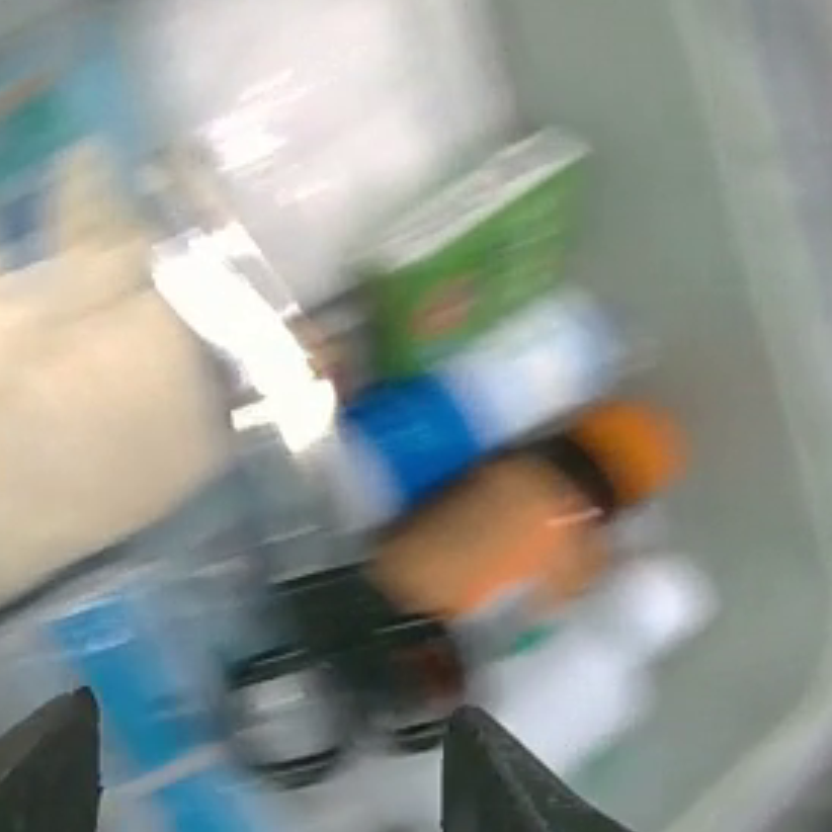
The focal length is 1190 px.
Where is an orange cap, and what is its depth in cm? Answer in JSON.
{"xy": [630, 438], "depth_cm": 31.7}
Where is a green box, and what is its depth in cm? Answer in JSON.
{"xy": [475, 256], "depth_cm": 27.9}
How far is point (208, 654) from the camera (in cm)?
27.0
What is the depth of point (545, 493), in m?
0.299
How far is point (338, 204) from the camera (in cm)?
27.1
